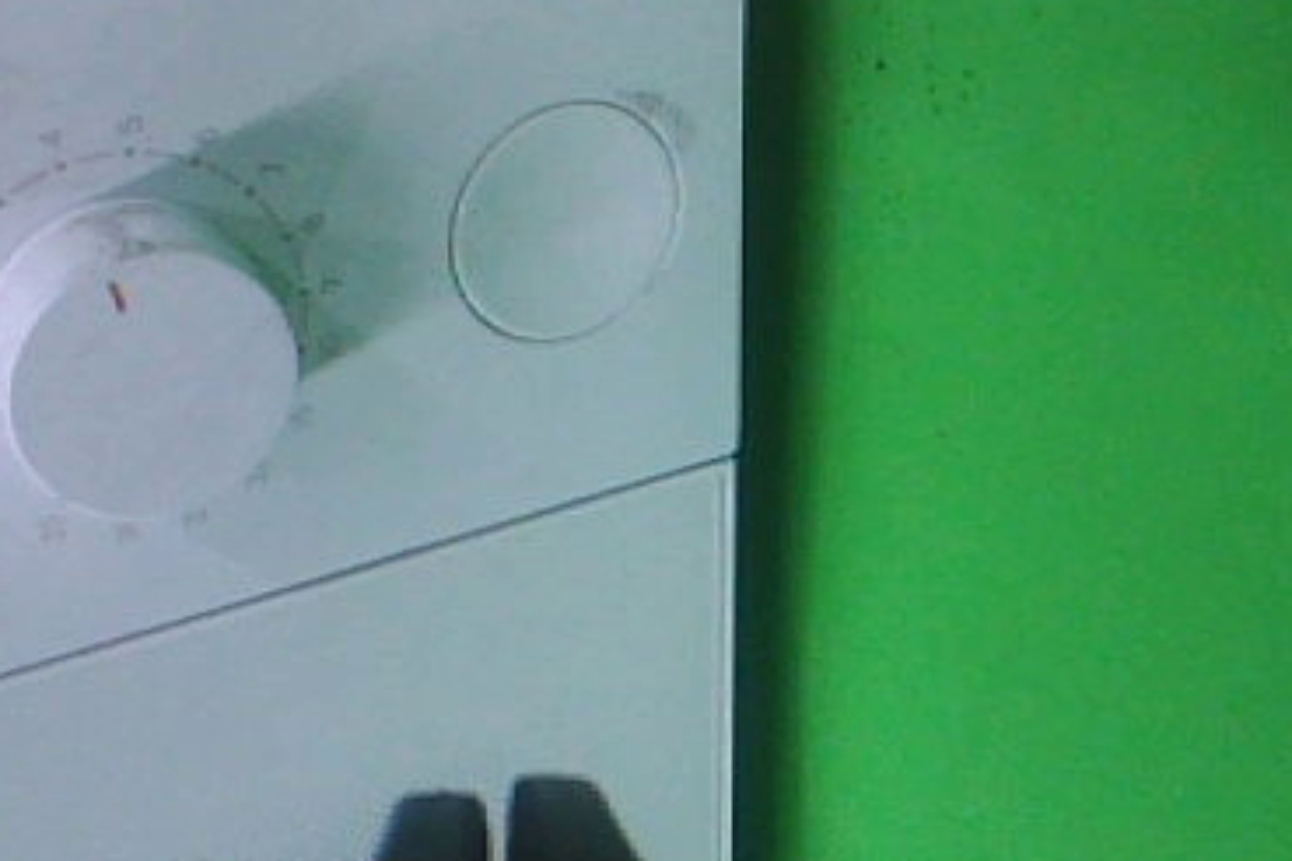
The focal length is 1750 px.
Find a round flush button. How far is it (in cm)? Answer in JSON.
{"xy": [565, 222], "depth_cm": 23.6}
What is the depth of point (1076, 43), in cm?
20.2
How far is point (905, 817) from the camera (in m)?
0.284
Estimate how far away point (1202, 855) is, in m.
0.218
